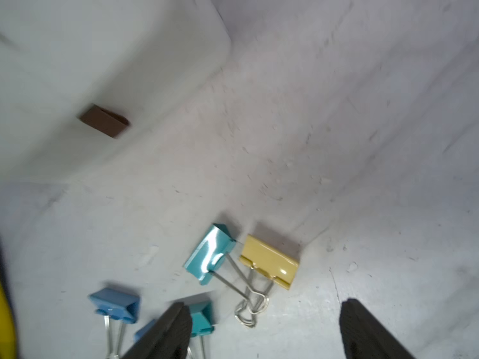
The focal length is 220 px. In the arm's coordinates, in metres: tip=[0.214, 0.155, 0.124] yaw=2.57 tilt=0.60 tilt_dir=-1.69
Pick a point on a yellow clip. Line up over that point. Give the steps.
Yellow clip: pixel (269, 261)
Where the gripper would land: (296, 260)
Offset right in the picture ≈ -0.024 m
Offset up in the picture ≈ -0.003 m
Picture right, in the arm's axes = (cos(yaw), sin(yaw)) = (cos(2.57), sin(2.57)) = (-0.841, 0.541)
Picture up, in the arm's axes = (-sin(yaw), cos(yaw)) = (-0.541, -0.841)
Move = offset right × picture right + offset up × picture up = -0.024 × (-0.841, 0.541) + (-0.003) × (-0.541, -0.841) = (0.022, -0.010) m
Goal = tip + move = (0.214, 0.155) + (0.022, -0.010) = (0.236, 0.145) m
Length of the move = √(0.022² + (-0.010)²) = 0.024 m
Lined up already (within 0.02 m)? 0.024 ≥ 0.02, so no
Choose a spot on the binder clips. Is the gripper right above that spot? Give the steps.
Binder clips: pixel (209, 254)
Where the gripper would land: (296, 260)
Offset right in the picture ≈ -0.081 m
Offset up in the picture ≈ -0.001 m
Picture right, in the arm's axes = (cos(yaw), sin(yaw)) = (cos(2.57), sin(2.57)) = (-0.841, 0.541)
Picture up, in the arm's axes = (-sin(yaw), cos(yaw)) = (-0.541, -0.841)
Move = offset right × picture right + offset up × picture up = -0.081 × (-0.841, 0.541) + (-0.001) × (-0.541, -0.841) = (0.069, -0.043) m
Goal = tip + move = (0.214, 0.155) + (0.069, -0.043) = (0.283, 0.112) m
Length of the move = √(0.069² + (-0.043)²) = 0.081 m
Lined up (within 0.02 m)? 0.081 ≥ 0.02, so no
